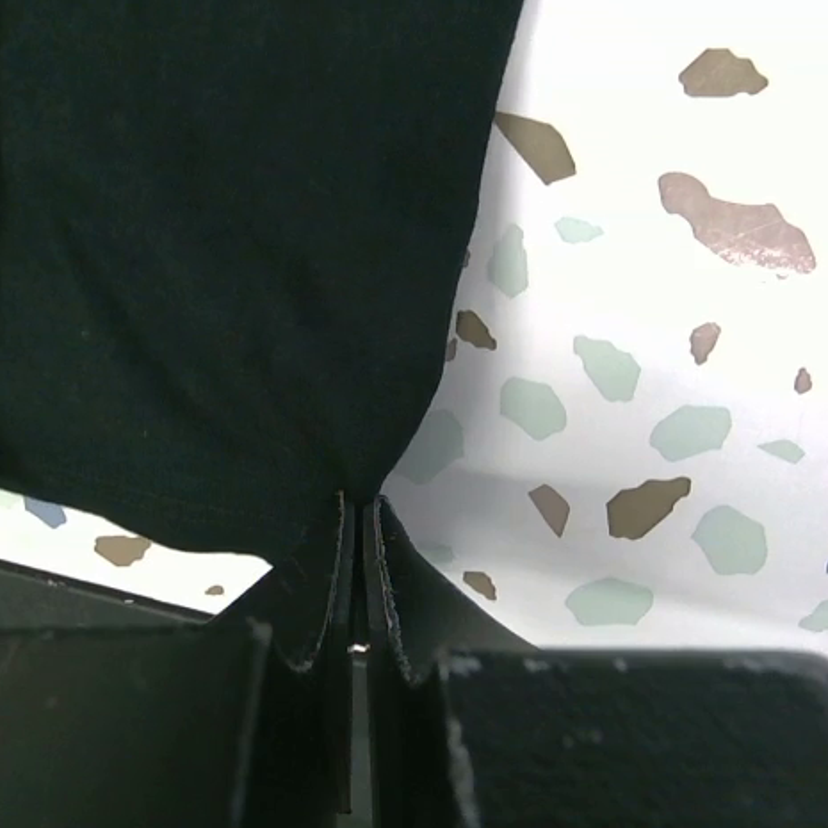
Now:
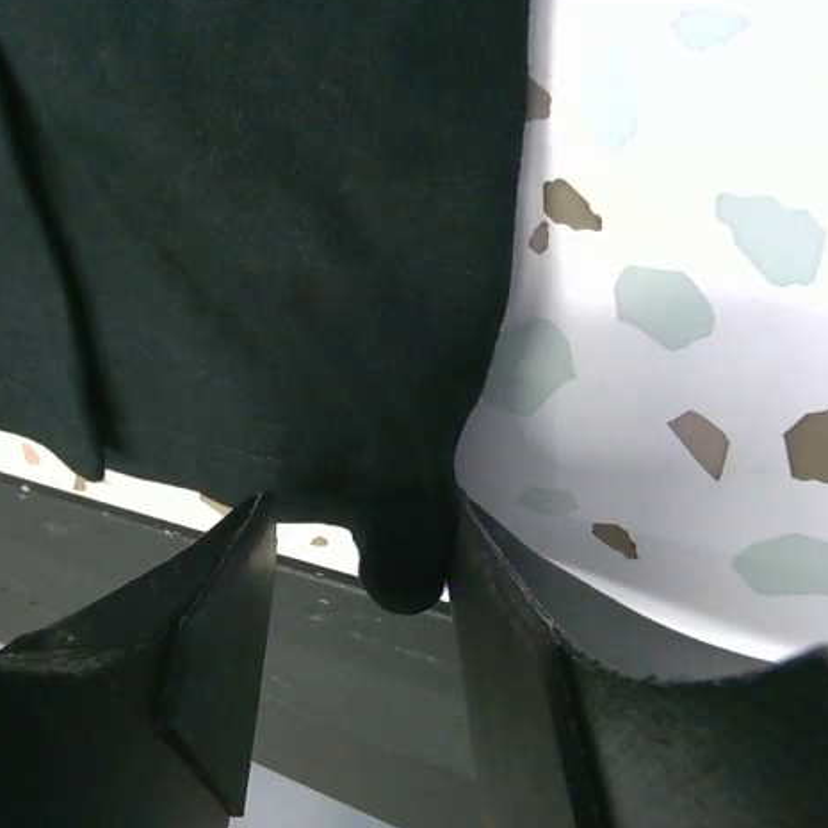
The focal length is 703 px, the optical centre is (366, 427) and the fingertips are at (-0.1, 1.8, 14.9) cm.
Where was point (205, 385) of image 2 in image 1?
[119, 433]
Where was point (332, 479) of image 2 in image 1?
[249, 526]
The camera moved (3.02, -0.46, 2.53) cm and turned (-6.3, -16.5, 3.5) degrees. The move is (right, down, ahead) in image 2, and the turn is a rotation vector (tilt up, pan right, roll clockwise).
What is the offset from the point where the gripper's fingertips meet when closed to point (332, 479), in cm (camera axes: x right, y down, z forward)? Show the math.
In image 1: (249, 526)
Lens distortion: small
Without the rotation = (249, 526) rotated by (6.3, 16.5, -3.5) degrees = (457, 448)
Disparity in x = 457 − 332 = 125 px
Pixels from centre = 457 − 366 = 91 px
Depth = (focal length × move right − pixels from centre × move ahead) ÷ disparity = (703 × 3.02 − 91 × 2.53) ÷ 125 = (2123.06 − 230.23) ÷ 125 = 1892.83 ÷ 125 = 15.1 cm
Right of the camera = (x − centre x) × depth ÷ focal length = (332 − 366) × 15.1 ÷ 703 = -0.7 cm
Down from the camera = (y − centre y) × depth ÷ focal length = (479 − 427) × 15.1 ÷ 703 = 1.1 cm
From the fingertips = (right, down, depth) − fingertips = (-0.7, 1.1, 15.1) − (-0.1, 1.8, 14.9) = (-0.6, -0.7, 0.2) cm
Between the fingers? maybe
